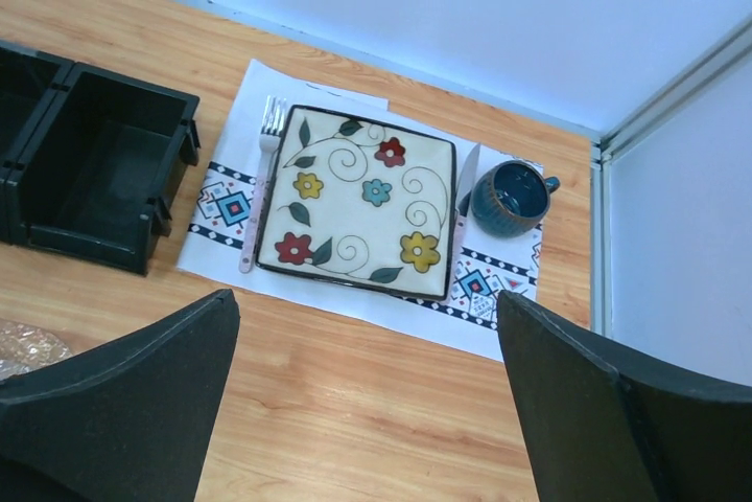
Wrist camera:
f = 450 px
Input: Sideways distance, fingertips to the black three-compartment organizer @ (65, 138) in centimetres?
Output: Maybe 29.0 cm to the left.
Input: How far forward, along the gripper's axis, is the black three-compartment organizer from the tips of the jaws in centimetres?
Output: 27.4 cm ahead.
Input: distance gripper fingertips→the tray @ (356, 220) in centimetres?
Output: 36.7 cm away.
